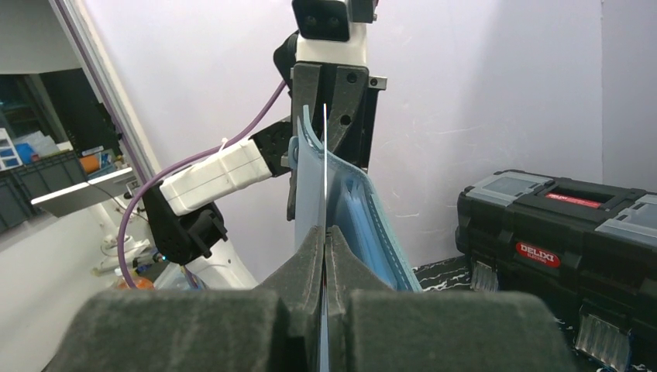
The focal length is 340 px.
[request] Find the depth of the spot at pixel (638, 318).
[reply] Roughly 45.4 cm.
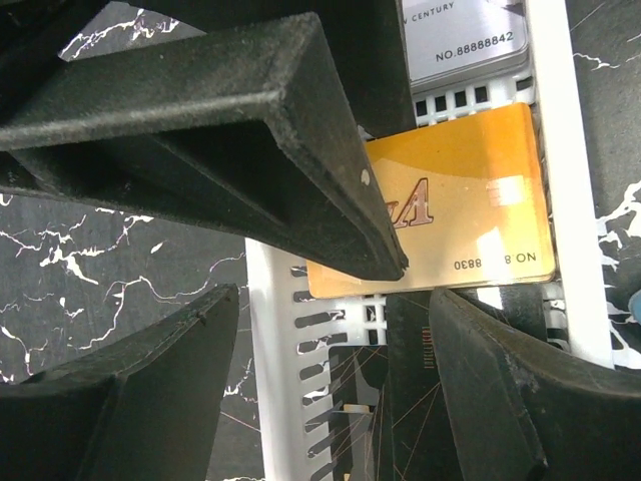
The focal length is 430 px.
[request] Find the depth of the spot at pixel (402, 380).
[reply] Roughly 15.4 cm.
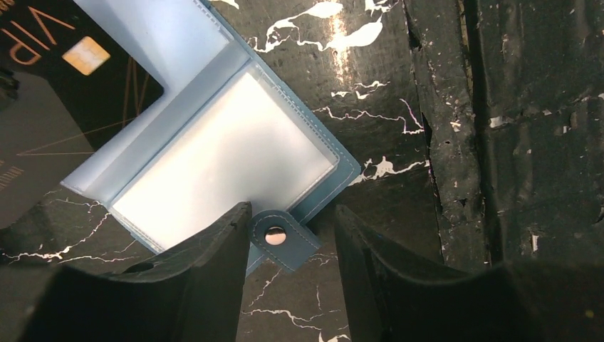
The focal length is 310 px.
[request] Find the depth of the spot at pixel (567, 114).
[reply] Roughly 15.4 cm.
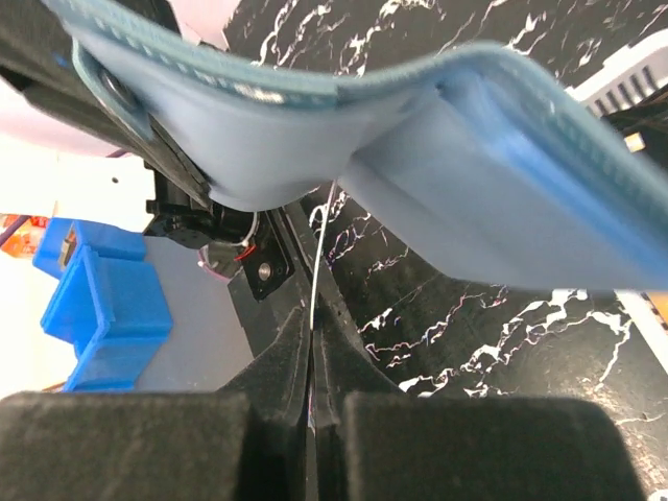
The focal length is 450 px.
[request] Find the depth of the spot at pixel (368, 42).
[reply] Roughly 47.6 cm.
